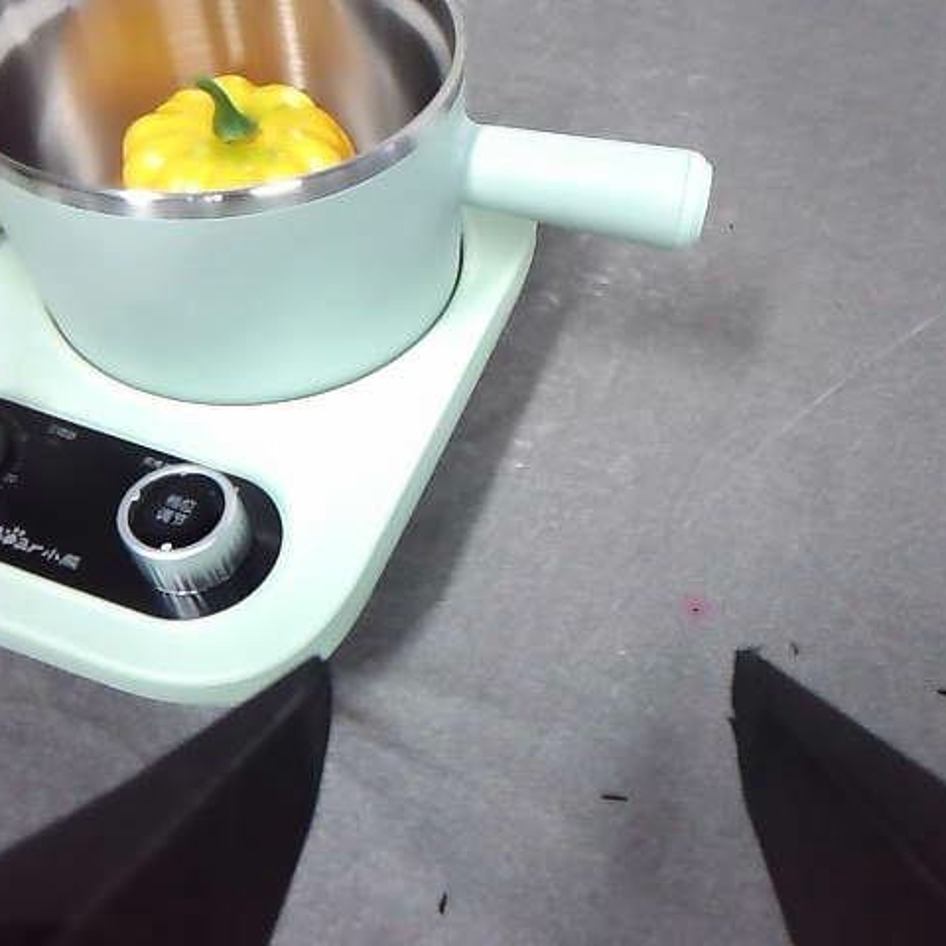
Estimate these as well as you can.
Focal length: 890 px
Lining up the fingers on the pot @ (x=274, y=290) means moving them 76 mm to the left and 26 mm up.
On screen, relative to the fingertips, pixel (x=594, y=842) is lower.
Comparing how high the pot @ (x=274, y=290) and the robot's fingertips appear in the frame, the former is higher.
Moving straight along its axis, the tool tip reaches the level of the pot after 161 mm.
